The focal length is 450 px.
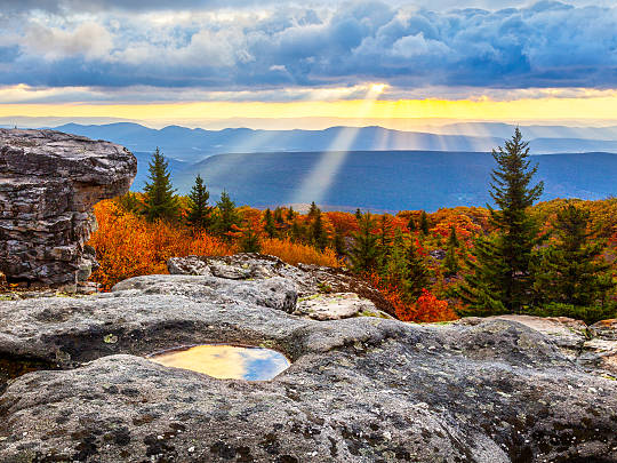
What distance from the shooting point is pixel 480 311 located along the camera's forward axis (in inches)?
869

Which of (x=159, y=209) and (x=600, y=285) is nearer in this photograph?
(x=600, y=285)

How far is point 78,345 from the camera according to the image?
19.8ft

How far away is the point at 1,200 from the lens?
13496mm

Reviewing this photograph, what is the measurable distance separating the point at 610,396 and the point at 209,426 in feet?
15.1

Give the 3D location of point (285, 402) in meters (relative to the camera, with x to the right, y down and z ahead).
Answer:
(-0.23, 1.65, 4.29)

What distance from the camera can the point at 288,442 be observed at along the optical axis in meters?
3.71

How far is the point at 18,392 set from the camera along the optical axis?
4.35 m

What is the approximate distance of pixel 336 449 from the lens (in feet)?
12.4

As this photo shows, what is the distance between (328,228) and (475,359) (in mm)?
64428

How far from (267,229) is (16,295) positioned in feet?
161

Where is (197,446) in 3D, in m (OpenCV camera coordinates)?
(-0.90, 1.74, 3.60)

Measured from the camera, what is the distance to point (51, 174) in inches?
590

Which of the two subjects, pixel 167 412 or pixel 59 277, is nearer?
pixel 167 412

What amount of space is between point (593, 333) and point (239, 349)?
7144 millimetres

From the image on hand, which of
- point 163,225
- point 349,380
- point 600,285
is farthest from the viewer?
point 163,225

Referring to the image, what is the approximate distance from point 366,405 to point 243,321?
3167 mm

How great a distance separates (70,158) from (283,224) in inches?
2345

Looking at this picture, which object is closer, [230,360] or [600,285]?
[230,360]

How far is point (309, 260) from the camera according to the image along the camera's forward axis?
28.4m

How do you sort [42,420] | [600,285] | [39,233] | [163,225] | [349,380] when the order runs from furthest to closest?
[163,225], [600,285], [39,233], [349,380], [42,420]

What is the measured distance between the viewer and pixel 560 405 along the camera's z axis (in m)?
5.08

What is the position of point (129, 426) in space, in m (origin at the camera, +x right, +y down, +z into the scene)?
(-1.50, 1.64, 3.72)
